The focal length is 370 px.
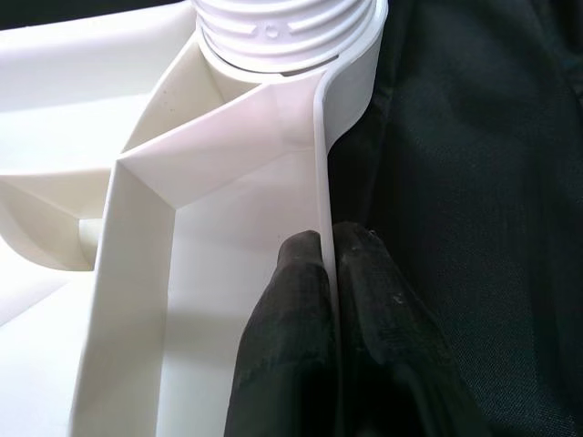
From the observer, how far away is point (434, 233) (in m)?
0.123

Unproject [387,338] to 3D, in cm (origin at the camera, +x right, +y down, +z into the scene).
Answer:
(1.4, 1.8, 5.7)

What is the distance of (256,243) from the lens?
13.5cm

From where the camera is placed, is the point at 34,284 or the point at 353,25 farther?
the point at 34,284

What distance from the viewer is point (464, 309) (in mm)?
112

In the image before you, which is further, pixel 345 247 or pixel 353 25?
pixel 353 25

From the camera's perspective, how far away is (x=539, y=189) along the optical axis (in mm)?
120

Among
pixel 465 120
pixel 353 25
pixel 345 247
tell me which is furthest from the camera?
pixel 465 120

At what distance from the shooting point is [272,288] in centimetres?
6.9

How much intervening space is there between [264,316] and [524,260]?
91 millimetres

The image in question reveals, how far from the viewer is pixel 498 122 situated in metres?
0.132

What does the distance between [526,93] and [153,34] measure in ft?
0.473

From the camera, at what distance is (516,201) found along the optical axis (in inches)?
4.80

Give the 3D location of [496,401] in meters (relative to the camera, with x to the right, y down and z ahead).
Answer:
(0.054, 0.049, 0.100)

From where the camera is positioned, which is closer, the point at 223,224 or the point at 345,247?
the point at 345,247

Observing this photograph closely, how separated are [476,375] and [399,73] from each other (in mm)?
108

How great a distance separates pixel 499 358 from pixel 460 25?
12.5 cm

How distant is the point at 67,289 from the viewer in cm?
14.2

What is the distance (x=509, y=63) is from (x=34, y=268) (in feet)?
0.638

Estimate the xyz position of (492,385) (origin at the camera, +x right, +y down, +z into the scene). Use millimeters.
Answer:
(54, 46, 102)

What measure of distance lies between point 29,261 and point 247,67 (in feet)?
0.352

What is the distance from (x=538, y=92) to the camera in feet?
0.434

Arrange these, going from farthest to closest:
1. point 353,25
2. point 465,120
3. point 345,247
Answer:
point 465,120 → point 353,25 → point 345,247
